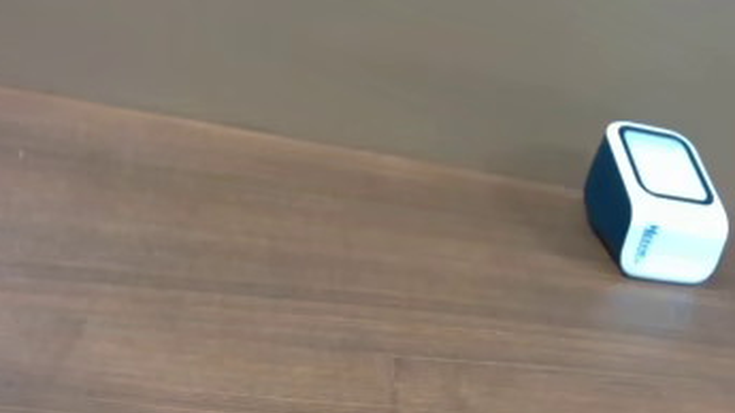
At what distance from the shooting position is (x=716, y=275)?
0.56 m

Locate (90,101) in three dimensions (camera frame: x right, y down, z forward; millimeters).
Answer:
(-230, -88, 602)

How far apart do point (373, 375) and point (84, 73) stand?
14.93 inches

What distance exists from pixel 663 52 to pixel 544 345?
327mm

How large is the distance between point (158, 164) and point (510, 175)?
0.32 metres

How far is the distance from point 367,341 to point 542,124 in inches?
12.80

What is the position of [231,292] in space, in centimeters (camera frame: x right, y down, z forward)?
(-7.9, 5.1, 41.2)

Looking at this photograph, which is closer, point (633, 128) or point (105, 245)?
point (105, 245)

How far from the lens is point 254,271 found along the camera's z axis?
0.43 meters

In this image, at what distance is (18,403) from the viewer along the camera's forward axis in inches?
12.29

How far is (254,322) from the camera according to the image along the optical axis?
15.45 inches

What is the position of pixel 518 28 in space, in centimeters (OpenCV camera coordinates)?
(13.1, -15.2, 58.9)

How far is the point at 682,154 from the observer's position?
0.56 meters

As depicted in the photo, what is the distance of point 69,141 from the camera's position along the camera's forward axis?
20.91 inches

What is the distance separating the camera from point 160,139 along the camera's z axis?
0.57 metres

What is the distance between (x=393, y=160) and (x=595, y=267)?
0.666ft

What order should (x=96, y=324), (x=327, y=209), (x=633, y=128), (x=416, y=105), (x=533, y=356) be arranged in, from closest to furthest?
(x=96, y=324), (x=533, y=356), (x=327, y=209), (x=633, y=128), (x=416, y=105)

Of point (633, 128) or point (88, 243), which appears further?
point (633, 128)

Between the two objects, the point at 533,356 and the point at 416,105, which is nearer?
the point at 533,356

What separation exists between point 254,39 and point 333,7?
0.07 metres

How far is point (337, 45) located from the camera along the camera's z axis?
590mm

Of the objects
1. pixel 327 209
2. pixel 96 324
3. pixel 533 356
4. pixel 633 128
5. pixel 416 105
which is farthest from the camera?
pixel 416 105

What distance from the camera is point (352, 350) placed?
1.268ft
